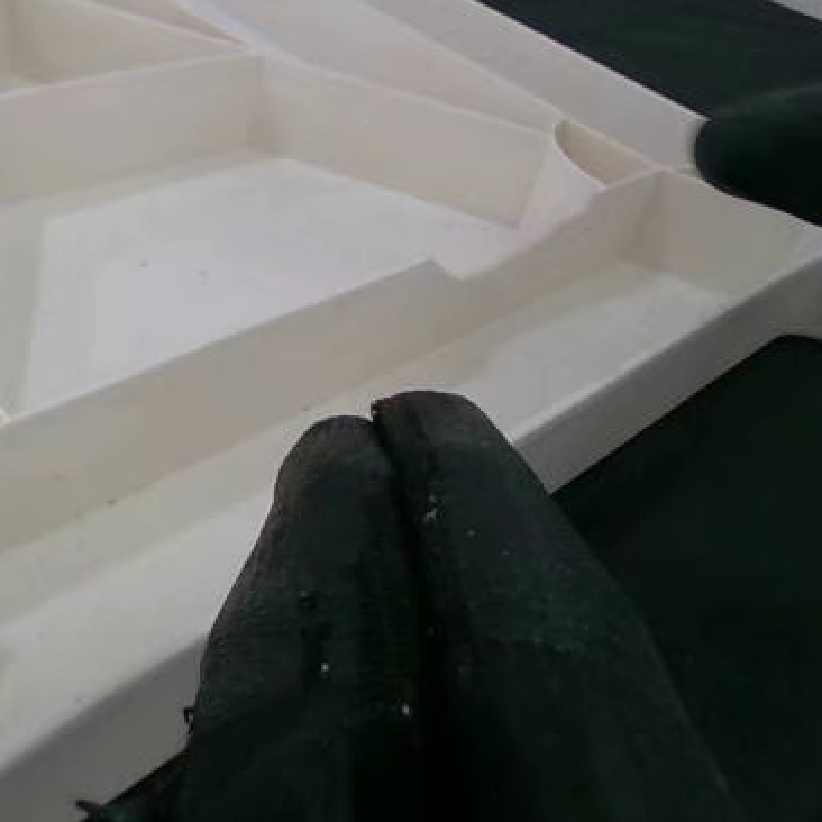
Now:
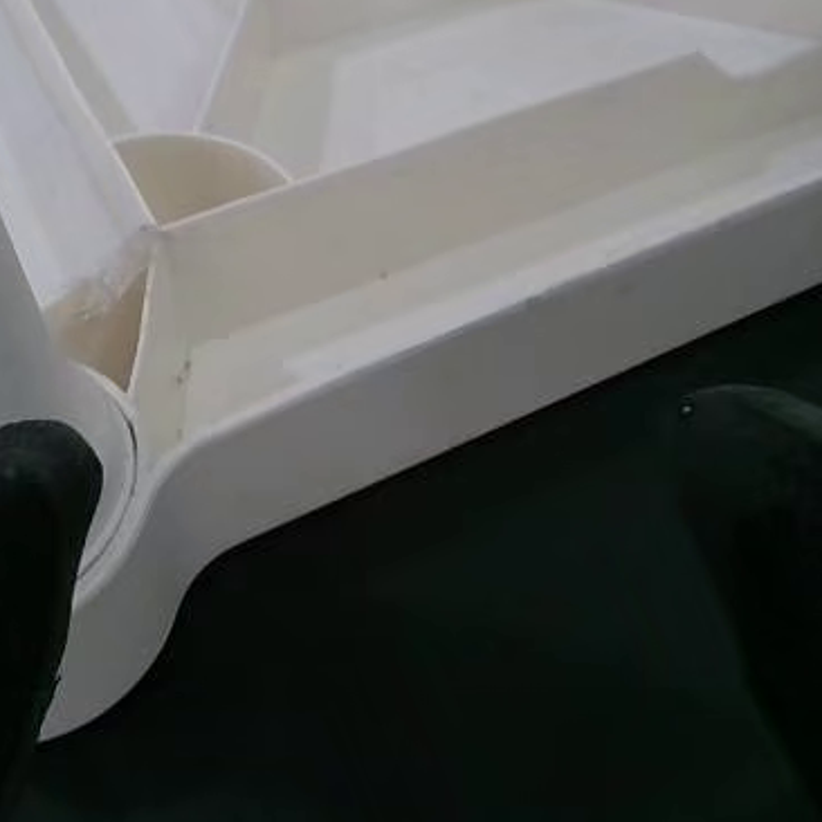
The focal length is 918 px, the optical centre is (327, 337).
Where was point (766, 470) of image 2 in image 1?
on the gripper
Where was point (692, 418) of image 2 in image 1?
on the gripper
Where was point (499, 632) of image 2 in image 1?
out of view
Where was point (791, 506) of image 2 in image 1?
on the gripper
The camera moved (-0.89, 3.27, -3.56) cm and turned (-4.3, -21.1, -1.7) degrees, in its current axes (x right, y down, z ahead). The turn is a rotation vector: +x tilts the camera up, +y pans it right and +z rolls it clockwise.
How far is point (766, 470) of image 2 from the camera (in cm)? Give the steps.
Match in image 1: it moves with the camera, so can't triangulate
Depth by eye ≈ 8.3 cm
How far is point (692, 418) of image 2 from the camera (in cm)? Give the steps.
Match in image 1: it moves with the camera, so can't triangulate
Depth by eye ≈ 9.9 cm
